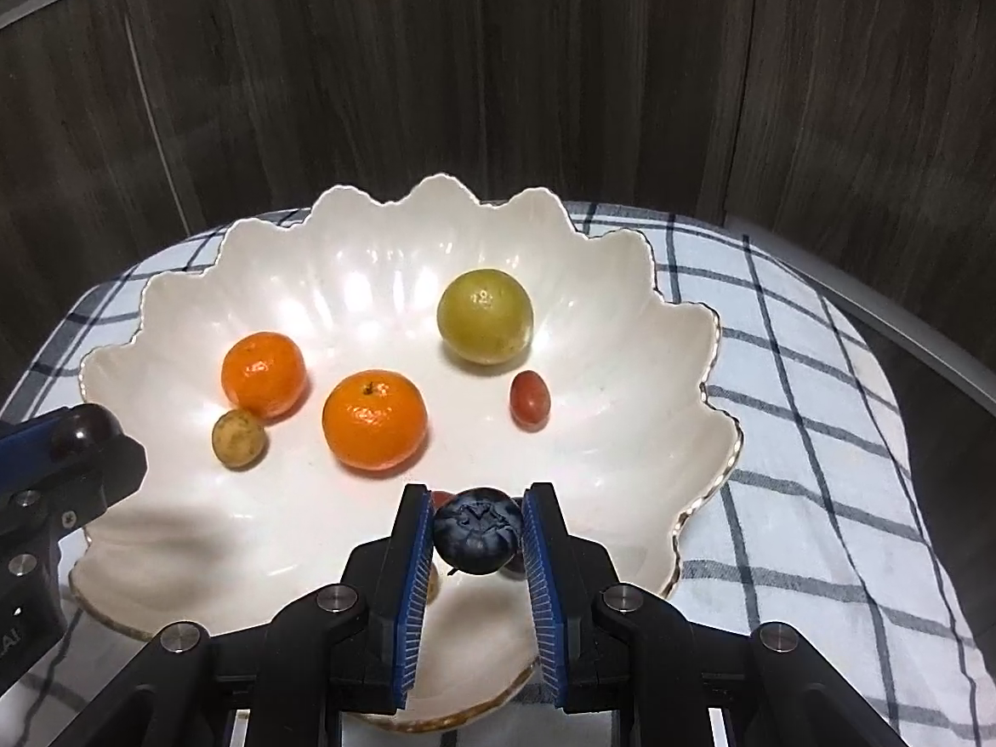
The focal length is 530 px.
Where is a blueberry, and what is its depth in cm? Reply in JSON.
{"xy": [476, 529], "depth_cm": 11.5}
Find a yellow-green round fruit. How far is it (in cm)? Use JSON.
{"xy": [486, 318], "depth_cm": 24.8}
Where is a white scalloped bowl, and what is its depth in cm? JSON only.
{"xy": [212, 544], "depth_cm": 19.8}
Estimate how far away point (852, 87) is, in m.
0.31
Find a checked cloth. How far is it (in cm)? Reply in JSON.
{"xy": [811, 537], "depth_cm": 18.9}
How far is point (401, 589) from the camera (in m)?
0.08
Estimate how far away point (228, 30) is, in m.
0.43
